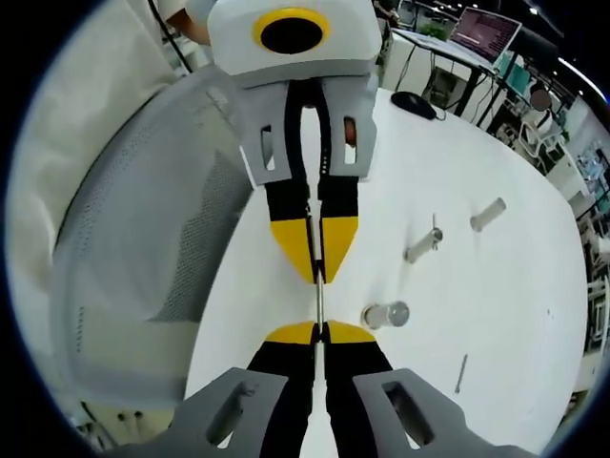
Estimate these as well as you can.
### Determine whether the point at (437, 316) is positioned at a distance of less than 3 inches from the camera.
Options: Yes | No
No

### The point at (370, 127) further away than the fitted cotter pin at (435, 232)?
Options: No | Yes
No

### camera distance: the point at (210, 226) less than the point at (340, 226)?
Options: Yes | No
No

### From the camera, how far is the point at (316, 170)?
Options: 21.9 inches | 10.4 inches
10.4 inches

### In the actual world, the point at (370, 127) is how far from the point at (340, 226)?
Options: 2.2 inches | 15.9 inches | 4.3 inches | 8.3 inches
2.2 inches

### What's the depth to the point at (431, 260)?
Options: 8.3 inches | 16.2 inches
8.3 inches

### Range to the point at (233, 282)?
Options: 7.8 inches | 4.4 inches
7.8 inches

